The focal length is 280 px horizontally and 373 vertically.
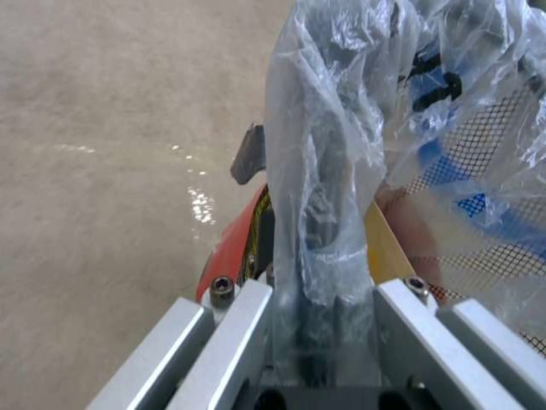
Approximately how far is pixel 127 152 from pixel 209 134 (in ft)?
0.517

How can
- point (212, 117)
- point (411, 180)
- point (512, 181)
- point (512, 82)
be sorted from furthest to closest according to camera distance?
point (212, 117), point (411, 180), point (512, 181), point (512, 82)

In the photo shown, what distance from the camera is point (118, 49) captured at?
1.885ft

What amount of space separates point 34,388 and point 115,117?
0.335 metres

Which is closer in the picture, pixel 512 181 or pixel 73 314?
pixel 512 181

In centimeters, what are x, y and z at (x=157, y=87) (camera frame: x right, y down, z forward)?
(-23.8, -17.9, 57.3)

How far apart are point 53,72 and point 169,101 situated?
0.196m

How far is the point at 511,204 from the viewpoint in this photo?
17.0 cm

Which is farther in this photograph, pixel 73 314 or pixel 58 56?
pixel 58 56

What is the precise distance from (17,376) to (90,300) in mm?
89

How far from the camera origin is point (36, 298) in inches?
14.07

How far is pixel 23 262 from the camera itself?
1.205 ft

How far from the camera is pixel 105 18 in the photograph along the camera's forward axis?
1.959ft

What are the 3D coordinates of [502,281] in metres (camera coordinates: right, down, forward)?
(0.155, 0.039, 0.186)

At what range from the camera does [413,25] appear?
4.54 inches

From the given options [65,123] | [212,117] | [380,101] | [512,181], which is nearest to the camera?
[380,101]

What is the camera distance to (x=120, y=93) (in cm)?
53.1

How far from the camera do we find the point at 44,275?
370 mm

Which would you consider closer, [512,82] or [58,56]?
[512,82]

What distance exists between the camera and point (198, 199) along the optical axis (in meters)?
0.505

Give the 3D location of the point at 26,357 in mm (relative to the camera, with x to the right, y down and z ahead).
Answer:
(-296, 140, 332)

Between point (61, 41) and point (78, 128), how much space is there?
16.7cm

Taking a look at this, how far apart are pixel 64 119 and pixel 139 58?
7.23 inches
